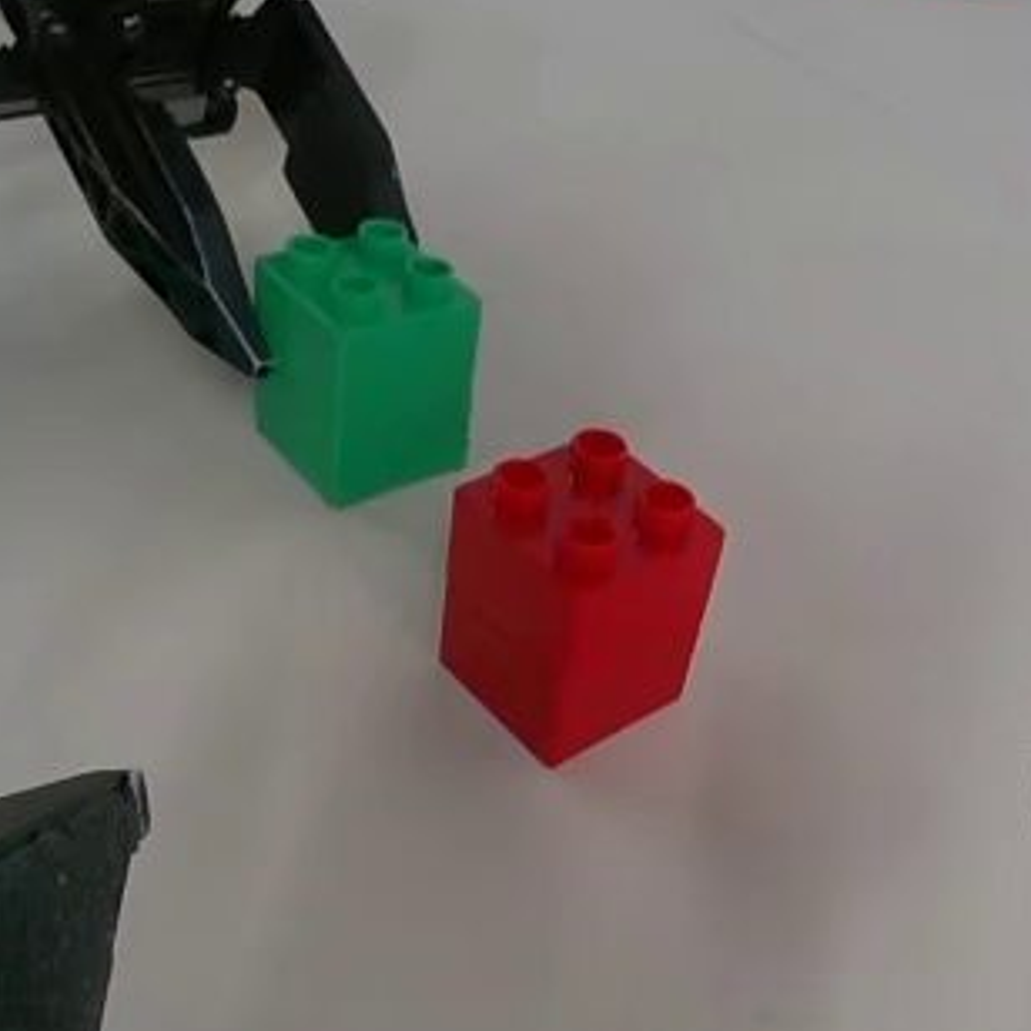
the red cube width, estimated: 5.1 cm.
